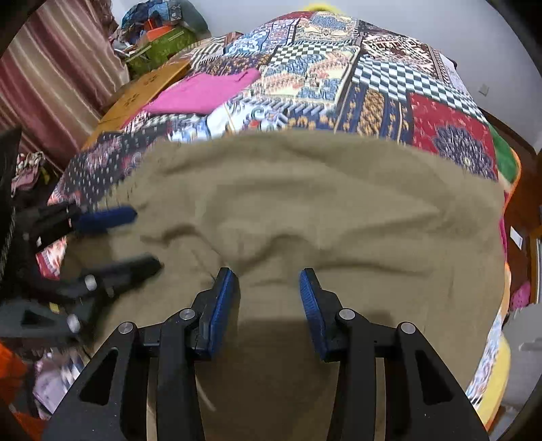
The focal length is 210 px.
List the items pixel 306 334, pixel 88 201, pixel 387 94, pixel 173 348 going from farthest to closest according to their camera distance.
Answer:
pixel 88 201, pixel 387 94, pixel 306 334, pixel 173 348

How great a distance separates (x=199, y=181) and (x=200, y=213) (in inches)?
1.30

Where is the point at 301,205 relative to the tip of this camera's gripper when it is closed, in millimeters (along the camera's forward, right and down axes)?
(10, 24, -49)

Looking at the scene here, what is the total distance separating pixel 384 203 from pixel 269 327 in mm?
110

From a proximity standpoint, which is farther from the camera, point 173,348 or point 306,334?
point 306,334

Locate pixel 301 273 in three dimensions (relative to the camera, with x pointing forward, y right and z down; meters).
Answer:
(0.113, 0.021, 0.027)

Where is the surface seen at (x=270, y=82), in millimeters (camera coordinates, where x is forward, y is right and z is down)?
(256, 9, -210)

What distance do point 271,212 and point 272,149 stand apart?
0.06 metres

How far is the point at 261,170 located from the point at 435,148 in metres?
0.21

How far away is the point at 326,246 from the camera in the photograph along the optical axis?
0.411 feet

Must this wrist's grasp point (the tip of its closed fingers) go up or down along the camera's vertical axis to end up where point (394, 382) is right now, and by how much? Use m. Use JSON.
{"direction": "down", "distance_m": 0.021}

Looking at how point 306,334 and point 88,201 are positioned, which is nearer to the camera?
point 306,334

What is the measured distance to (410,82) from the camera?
0.715ft

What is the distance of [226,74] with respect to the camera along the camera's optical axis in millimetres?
426

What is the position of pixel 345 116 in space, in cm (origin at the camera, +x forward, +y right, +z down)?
(20.6, 9.4, -12.5)

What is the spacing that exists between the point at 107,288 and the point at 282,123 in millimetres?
242

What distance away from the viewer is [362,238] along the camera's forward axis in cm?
12.4

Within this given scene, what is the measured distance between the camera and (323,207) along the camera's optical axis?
13.7cm

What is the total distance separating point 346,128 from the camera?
0.20m

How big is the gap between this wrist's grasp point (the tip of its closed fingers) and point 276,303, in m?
0.02

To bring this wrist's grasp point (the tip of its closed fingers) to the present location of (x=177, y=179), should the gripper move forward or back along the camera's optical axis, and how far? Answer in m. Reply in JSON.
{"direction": "forward", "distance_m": 0.038}

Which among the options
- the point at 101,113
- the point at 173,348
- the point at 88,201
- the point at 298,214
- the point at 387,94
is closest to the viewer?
the point at 173,348

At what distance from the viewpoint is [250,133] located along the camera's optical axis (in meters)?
0.17

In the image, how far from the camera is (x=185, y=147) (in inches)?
7.25

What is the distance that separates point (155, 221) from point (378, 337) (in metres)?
0.16

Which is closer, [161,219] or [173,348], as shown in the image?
[173,348]

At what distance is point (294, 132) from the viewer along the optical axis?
0.532ft
